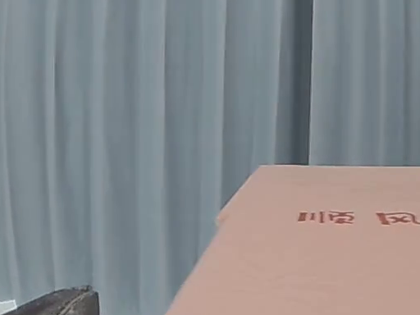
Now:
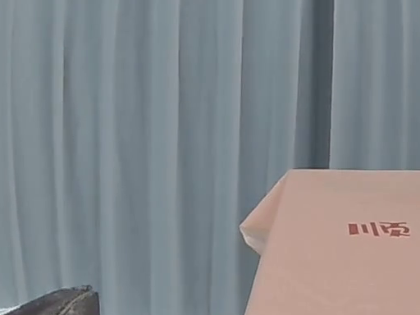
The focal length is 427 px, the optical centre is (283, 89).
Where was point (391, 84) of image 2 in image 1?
[369, 85]
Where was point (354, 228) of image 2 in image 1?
[303, 216]
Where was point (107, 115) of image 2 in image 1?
[96, 114]
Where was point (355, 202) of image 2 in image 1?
[312, 193]
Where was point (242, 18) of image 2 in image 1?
[225, 21]
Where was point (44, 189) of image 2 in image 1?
[36, 186]
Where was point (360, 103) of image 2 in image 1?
[339, 103]
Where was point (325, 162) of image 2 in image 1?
[303, 160]
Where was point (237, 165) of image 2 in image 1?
[220, 162]
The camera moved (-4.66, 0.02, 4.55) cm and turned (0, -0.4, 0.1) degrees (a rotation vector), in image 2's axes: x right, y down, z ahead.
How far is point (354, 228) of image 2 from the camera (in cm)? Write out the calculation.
Same point in image 1: (303, 216)
Lens distortion: too large to triangulate
Estimated depth ≈ 43.8 cm
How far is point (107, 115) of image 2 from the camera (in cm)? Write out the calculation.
Same point in image 1: (96, 114)
Lens distortion: too large to triangulate
Estimated depth ≈ 128.6 cm
